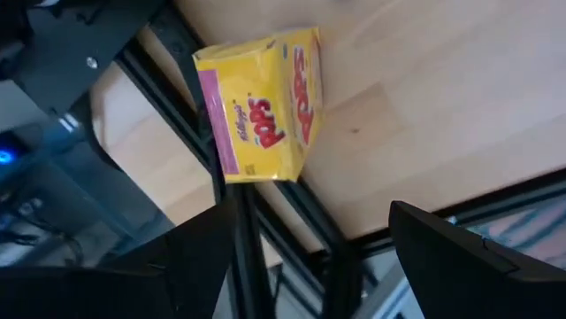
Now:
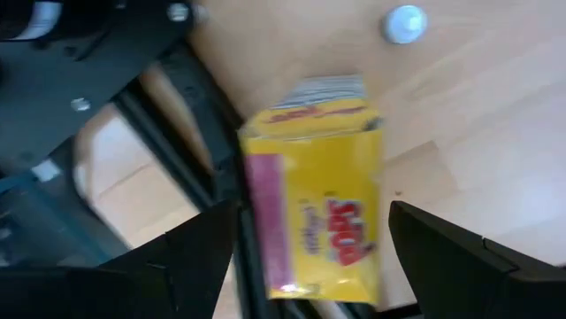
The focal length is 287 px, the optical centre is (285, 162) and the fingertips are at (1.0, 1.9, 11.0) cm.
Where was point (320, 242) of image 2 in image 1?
[247, 131]
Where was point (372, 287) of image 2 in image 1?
[288, 167]
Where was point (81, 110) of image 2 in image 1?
[94, 67]
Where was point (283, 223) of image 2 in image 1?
[224, 119]
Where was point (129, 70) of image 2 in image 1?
[126, 30]
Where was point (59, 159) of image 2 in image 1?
[80, 113]
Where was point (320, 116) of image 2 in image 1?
[244, 44]
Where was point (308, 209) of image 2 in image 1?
[237, 107]
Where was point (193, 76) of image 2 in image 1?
[178, 34]
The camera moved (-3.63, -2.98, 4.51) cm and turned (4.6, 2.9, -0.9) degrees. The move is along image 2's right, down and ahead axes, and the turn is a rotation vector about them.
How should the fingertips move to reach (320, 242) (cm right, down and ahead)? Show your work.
Same point in image 1: (247, 131)
Lens distortion: small
With the camera's turn undone = (247, 131) rotated by (-4.6, -2.9, 0.9) degrees = (233, 153)
Disparity in y = 153 - 242 = -89 px
Pixels from centre = 153 - 162 = -9 px
Depth = (focal length · move down - pixels from centre · move ahead) / disparity = (287 · (-2.98) - (-9) · 4.51) / (-89) = (-855.26 - (-40.59)) / (-89) = -814.67 / (-89) = 9.2 cm
Right of the camera = (x - centre x) · depth / focal length = (320 - 285) · 9.2 / 287 = 1.1 cm
Down from the camera = (y - centre y) · depth / focal length = (242 - 162) · 9.2 / 287 = 2.6 cm
Offset = (right, down, depth) - fingertips = (1.1, 2.6, 9.2) - (1.0, 1.9, 11.0) = (0.1, 0.7, -1.8) cm
Between the fingers? yes
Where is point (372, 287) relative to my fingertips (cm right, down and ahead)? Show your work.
Same point in image 1: (288, 167)
Lens distortion: small
With the camera's turn undone = (288, 167) rotated by (-4.6, -2.9, 0.9) degrees = (273, 190)
Disparity in x = 273 - 372 = -99 px
Pixels from centre = 273 - 285 = -12 px
Depth = (focal length · move right - pixels from centre · move ahead) / disparity = (287 · (-3.63) - (-12) · 4.51) / (-99) = (-1041.81 - (-54.12)) / (-99) = -987.69 / (-99) = 10.0 cm
Right of the camera = (x - centre x) · depth / focal length = (372 - 285) · 10.0 / 287 = 3.0 cm
Down from the camera = (y - centre y) · depth / focal length = (287 - 162) · 10.0 / 287 = 4.4 cm
Offset = (right, down, depth) - fingertips = (3.0, 4.4, 10.0) - (1.0, 1.9, 11.0) = (2.0, 2.5, -1.0) cm
Between the fingers? no
